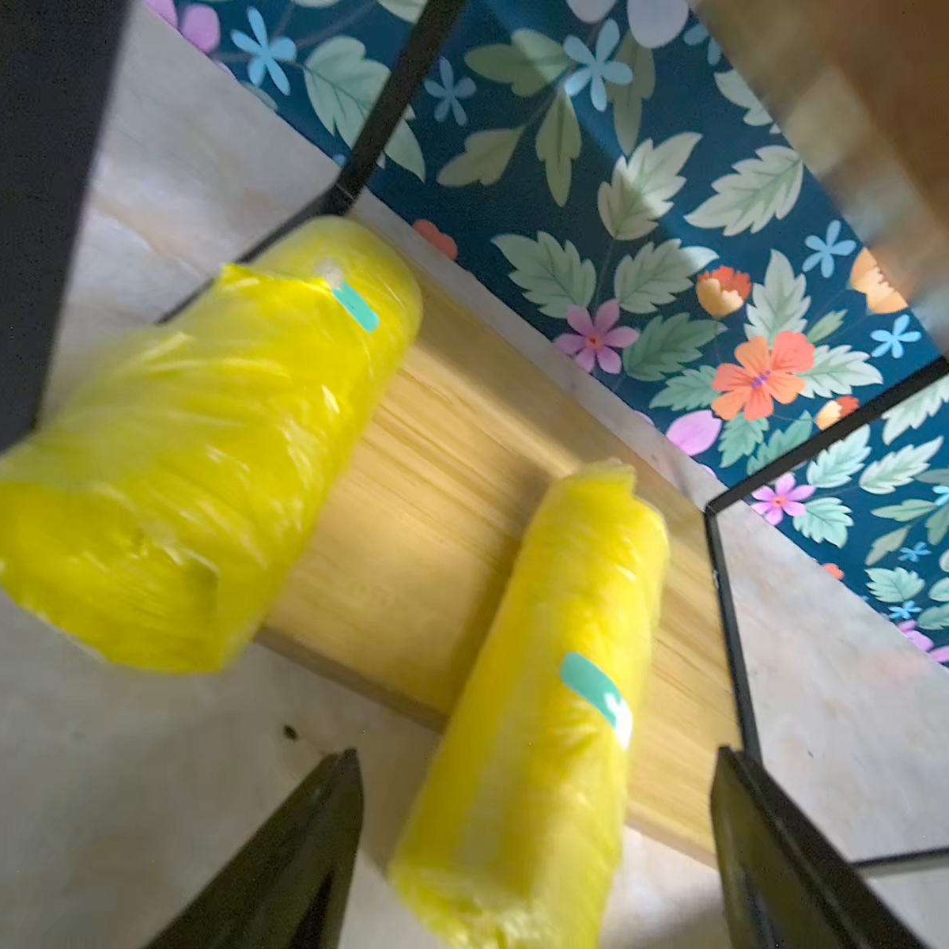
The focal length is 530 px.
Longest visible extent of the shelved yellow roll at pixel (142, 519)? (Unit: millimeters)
134 millimeters

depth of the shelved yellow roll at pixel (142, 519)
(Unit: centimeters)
8.9 centimeters

